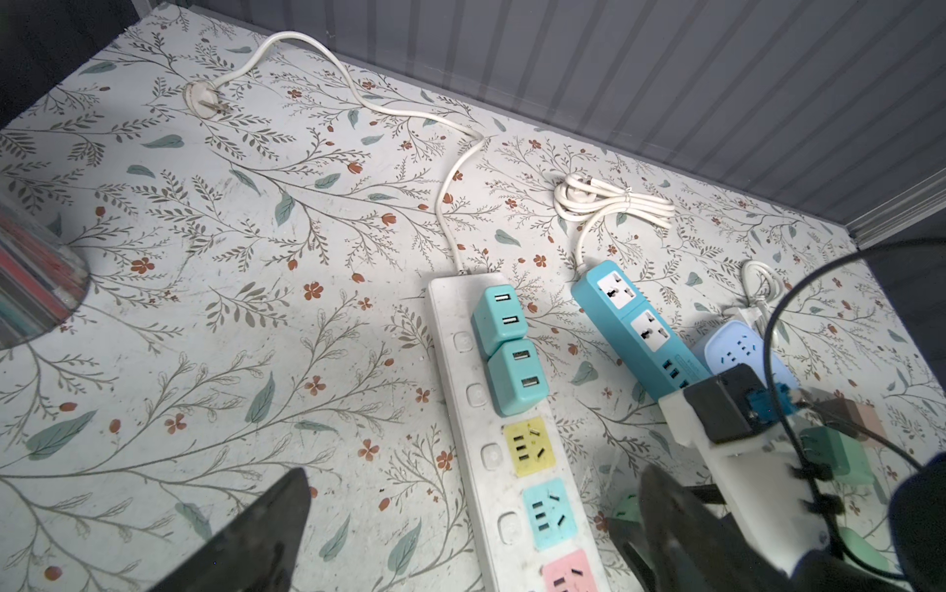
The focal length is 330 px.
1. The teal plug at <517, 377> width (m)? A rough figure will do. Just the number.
0.04
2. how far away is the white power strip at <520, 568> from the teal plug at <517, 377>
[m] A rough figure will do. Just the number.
0.11
